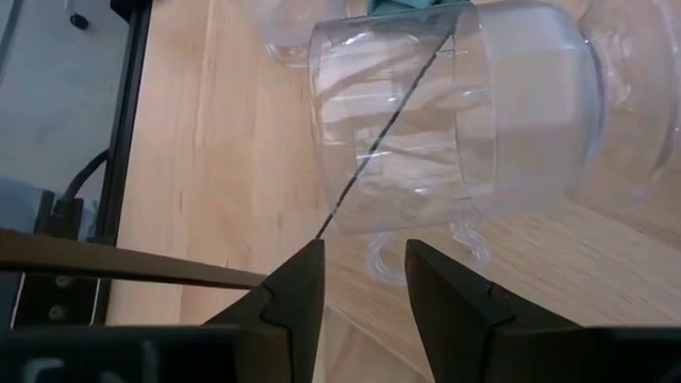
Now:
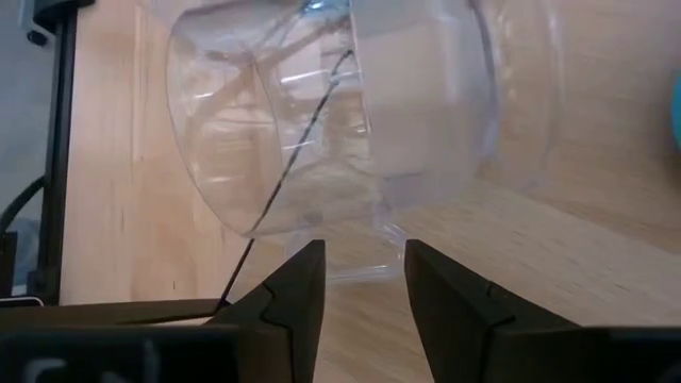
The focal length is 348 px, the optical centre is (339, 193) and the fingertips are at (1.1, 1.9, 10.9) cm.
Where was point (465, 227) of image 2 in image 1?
[534, 235]
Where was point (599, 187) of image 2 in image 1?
[672, 210]
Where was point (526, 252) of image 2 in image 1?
[592, 263]
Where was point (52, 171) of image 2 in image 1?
[116, 147]
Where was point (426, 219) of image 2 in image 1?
[498, 226]
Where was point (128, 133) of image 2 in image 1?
[192, 116]
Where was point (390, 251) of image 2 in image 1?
[468, 254]
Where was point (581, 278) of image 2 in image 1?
[646, 292]
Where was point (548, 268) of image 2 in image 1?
[613, 280]
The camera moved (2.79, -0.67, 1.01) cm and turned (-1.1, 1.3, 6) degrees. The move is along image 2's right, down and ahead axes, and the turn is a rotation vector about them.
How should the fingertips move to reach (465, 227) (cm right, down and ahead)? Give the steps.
Same point in image 1: (534, 235)
Lens distortion: small
Without the rotation = (534, 235) rotated by (1.1, -1.3, -6) degrees = (526, 208)
Shift in x = 526 - 465 = 61 px
Pixels from centre = 526 - 339 = 187 px
Depth = (focal length × move right - pixels from centre × move ahead) / shift = (348 × 2.79 - 187 × 1.01) / 61 = (970.92 - 188.87) / 61 = 782.05 / 61 = 12.8 cm
Right of the camera = (x - centre x) × depth / focal length = (465 - 339) × 12.8 / 348 = 4.6 cm
Down from the camera = (y - centre y) × depth / focal length = (227 - 193) × 12.8 / 348 = 1.3 cm
Offset = (right, down, depth) - fingertips = (4.6, 1.3, 12.8) - (1.1, 1.9, 10.9) = (3.5, -0.6, 1.9) cm
Between the fingers? no
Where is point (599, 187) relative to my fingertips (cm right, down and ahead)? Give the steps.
Same point in image 1: (672, 210)
Lens distortion: small
Without the rotation = (672, 210) rotated by (1.1, -1.3, -6) degrees = (657, 169)
Shift in x = 657 - 599 = 58 px
Pixels from centre = 657 - 339 = 318 px
Depth = (focal length × move right - pixels from centre × move ahead) / shift = (348 × 2.79 - 318 × 1.01) / 58 = (970.92 - 321.18) / 58 = 649.74 / 58 = 11.2 cm
Right of the camera = (x - centre x) × depth / focal length = (599 - 339) × 11.2 / 348 = 8.4 cm
Down from the camera = (y - centre y) × depth / focal length = (187 - 193) × 11.2 / 348 = -0.2 cm
Offset = (right, down, depth) - fingertips = (8.4, -0.2, 11.2) - (1.1, 1.9, 10.9) = (7.3, -2.1, 0.3) cm
Between the fingers? no
